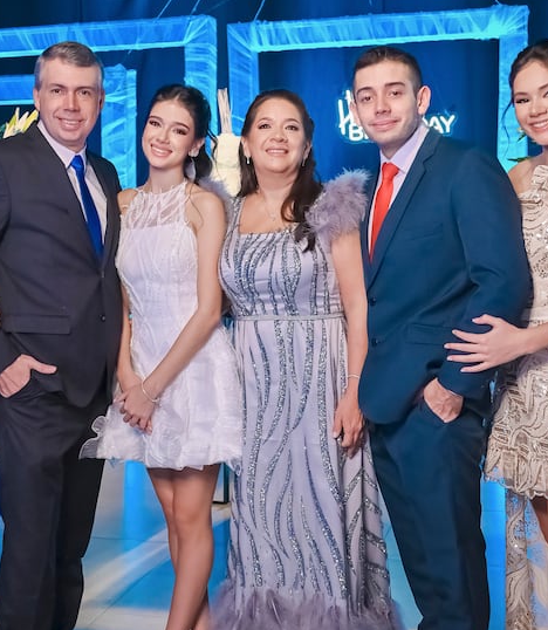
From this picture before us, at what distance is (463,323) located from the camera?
227 cm

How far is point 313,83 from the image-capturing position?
850 cm

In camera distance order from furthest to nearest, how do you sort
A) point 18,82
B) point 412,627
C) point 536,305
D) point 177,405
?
point 18,82 → point 412,627 → point 177,405 → point 536,305

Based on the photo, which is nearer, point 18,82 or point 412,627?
point 412,627

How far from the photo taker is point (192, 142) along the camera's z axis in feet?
9.11

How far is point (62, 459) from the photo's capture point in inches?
103

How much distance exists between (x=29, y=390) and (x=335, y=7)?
658 cm

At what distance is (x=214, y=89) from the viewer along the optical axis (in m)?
7.66

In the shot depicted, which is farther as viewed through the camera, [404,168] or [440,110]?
[440,110]

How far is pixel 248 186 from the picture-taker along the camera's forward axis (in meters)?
2.74

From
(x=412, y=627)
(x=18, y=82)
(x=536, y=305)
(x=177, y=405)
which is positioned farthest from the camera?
(x=18, y=82)

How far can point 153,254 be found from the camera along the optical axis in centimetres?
267

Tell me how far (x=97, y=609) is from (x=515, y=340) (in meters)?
2.08

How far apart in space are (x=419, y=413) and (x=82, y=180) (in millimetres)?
1057

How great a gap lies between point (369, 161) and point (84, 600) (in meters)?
5.50

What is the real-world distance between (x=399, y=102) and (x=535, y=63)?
32 centimetres

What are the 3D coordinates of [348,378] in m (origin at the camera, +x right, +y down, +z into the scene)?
(0.19, 0.16, 2.54)

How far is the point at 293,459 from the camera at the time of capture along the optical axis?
101 inches

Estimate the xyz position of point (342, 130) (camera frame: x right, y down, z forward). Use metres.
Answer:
(0.56, -1.51, 8.46)

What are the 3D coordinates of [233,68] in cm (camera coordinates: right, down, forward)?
(-30, -180, 758)

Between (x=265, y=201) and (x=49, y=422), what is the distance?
79cm

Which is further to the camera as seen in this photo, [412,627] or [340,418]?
[412,627]

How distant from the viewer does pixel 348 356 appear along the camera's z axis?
2.56 meters
